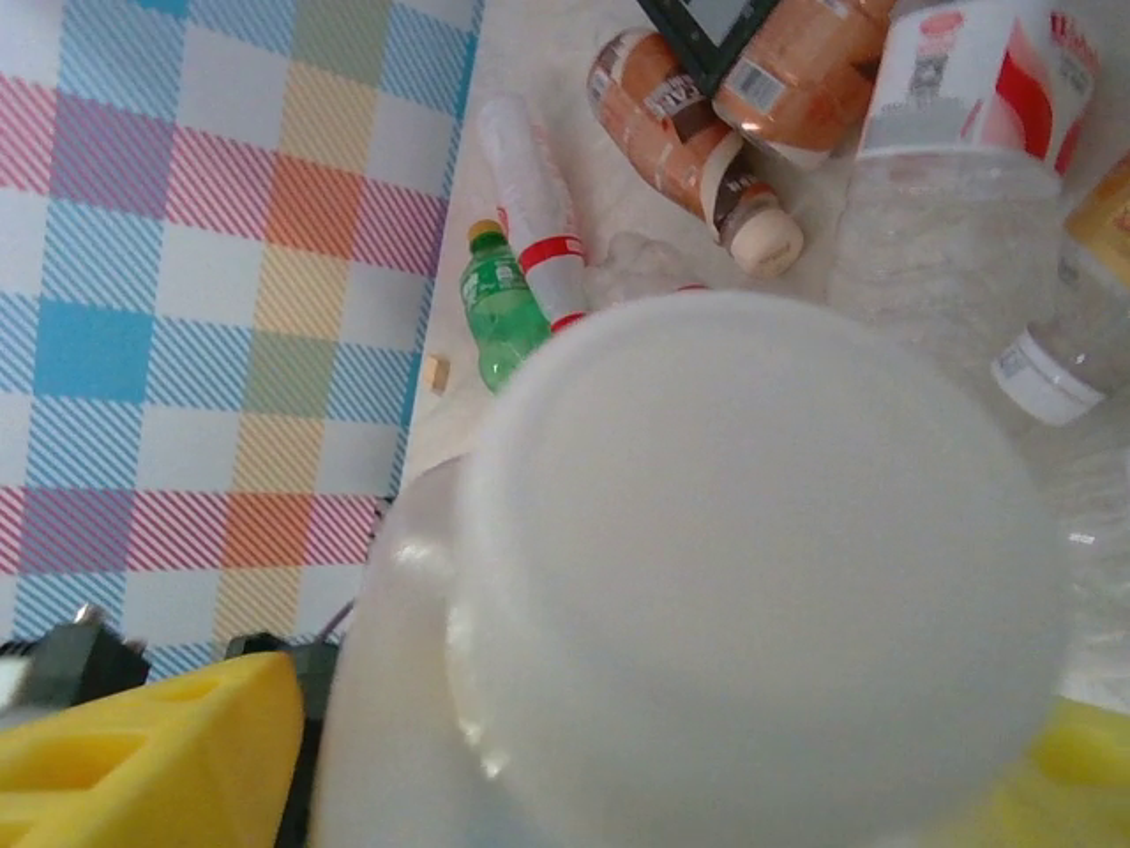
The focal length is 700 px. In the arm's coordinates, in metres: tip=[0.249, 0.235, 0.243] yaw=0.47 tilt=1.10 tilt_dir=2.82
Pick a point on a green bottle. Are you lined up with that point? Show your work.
Green bottle: pixel (507, 325)
Spot straight below the gripper: right of the picture
Offset right in the picture ≈ -0.313 m
Offset up in the picture ≈ 0.192 m
Picture right, in the arm's axes = (cos(yaw), sin(yaw)) = (cos(0.47), sin(0.47)) = (0.892, 0.453)
Picture up, in the arm's axes = (-sin(yaw), cos(yaw)) = (-0.453, 0.892)
Move = offset right × picture right + offset up × picture up = -0.313 × (0.892, 0.453) + 0.192 × (-0.453, 0.892) = (-0.366, 0.029) m
New position = tip + move = (0.249, 0.235) + (-0.366, 0.029) = (-0.117, 0.264) m
Length of the move = √((-0.366)² + 0.029²) = 0.367 m
Lined up (within 0.02 m)? 0.367 ≥ 0.02, so no
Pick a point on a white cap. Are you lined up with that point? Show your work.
White cap: pixel (767, 246)
Spot straight below the gripper: right of the picture
Offset right in the picture ≈ -0.107 m
Offset up in the picture ≈ 0.169 m
Picture right, in the arm's axes = (cos(yaw), sin(yaw)) = (cos(0.47), sin(0.47)) = (0.892, 0.453)
Picture up, in the arm's axes = (-sin(yaw), cos(yaw)) = (-0.453, 0.892)
Move = offset right × picture right + offset up × picture up = -0.107 × (0.892, 0.453) + 0.169 × (-0.453, 0.892) = (-0.172, 0.102) m
New position = tip + move = (0.249, 0.235) + (-0.172, 0.102) = (0.077, 0.337) m
Length of the move = √((-0.172)² + 0.102²) = 0.200 m
Lined up (within 0.02 m)? 0.200 ≥ 0.02, so no
